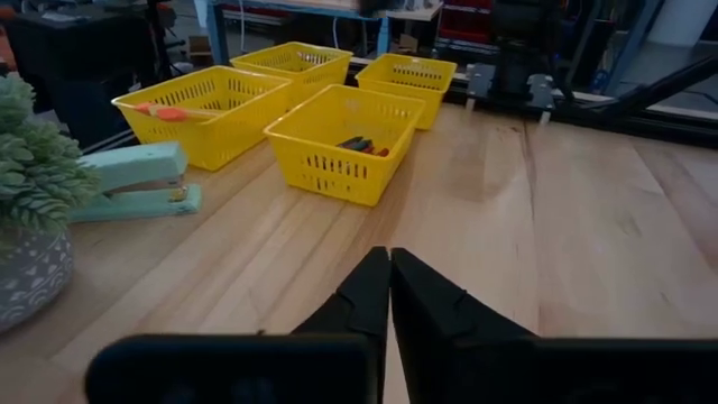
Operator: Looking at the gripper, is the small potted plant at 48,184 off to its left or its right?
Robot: I'm going with left.
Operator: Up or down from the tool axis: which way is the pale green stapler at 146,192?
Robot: Shift down.
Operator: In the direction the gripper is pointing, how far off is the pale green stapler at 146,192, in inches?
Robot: 6.8 inches from the fingertips.
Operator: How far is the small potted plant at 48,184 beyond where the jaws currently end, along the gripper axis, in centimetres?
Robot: Roughly 7.4 centimetres ahead of the tips.
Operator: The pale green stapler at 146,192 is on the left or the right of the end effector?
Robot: Confirmed: left.
